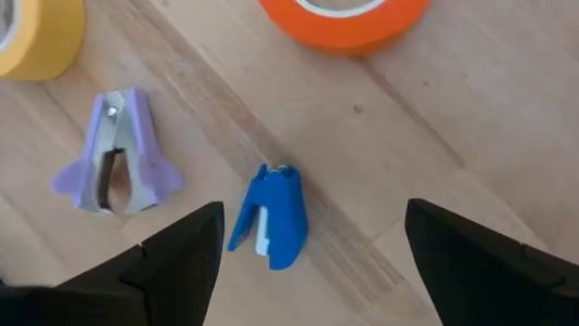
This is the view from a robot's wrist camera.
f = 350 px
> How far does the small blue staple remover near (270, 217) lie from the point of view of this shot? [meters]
0.131
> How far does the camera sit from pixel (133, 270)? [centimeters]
6.3
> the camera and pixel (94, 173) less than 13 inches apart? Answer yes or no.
Yes
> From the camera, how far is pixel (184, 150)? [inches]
6.1
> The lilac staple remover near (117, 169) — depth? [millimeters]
162
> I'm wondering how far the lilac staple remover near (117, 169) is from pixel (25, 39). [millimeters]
66
